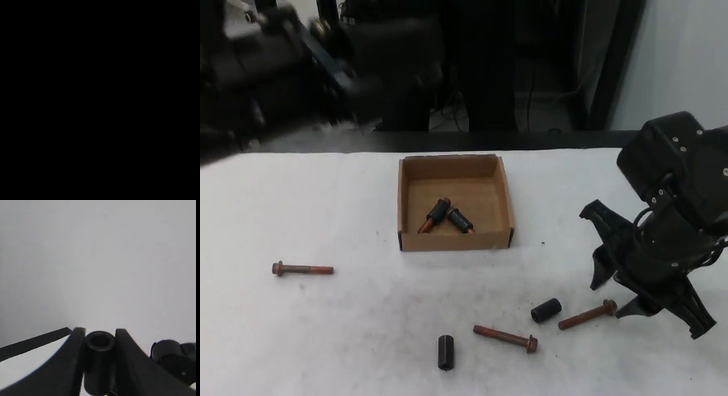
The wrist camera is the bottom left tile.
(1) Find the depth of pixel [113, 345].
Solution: 10.9 centimeters.
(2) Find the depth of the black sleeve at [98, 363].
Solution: 10.7 centimeters.
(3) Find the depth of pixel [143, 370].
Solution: 7.6 centimeters.
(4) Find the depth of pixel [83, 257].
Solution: 85.8 centimeters.
